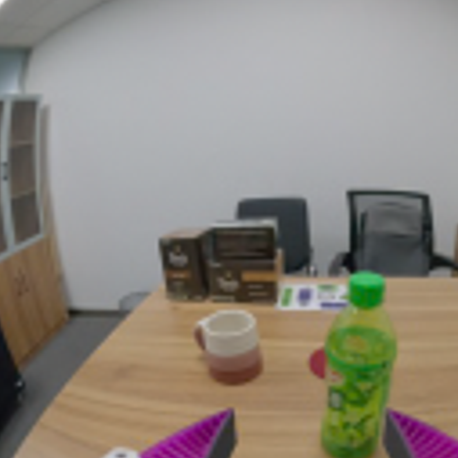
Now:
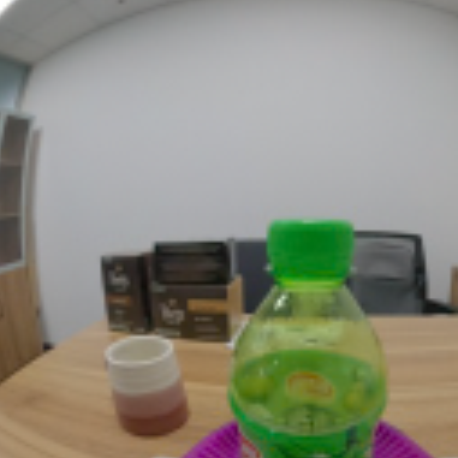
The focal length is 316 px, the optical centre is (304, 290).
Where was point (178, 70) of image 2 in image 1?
[188, 38]
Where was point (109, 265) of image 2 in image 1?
[168, 246]
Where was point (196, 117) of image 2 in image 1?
[210, 83]
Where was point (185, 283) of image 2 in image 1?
[239, 258]
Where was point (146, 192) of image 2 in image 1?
[164, 157]
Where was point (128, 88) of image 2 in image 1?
[138, 58]
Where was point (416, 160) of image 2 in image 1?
[425, 122]
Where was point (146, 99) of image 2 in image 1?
[157, 68]
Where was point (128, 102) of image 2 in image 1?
[139, 72]
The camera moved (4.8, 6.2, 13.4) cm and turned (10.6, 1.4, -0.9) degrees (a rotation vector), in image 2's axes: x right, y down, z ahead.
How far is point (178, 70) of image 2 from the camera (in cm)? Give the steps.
Same point in image 1: (188, 38)
Lens distortion: too large to triangulate
Depth by eye ≈ 140.7 cm
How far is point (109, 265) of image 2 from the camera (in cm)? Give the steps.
Same point in image 1: (168, 246)
Lens distortion: too large to triangulate
Depth by eye ≈ 49.2 cm
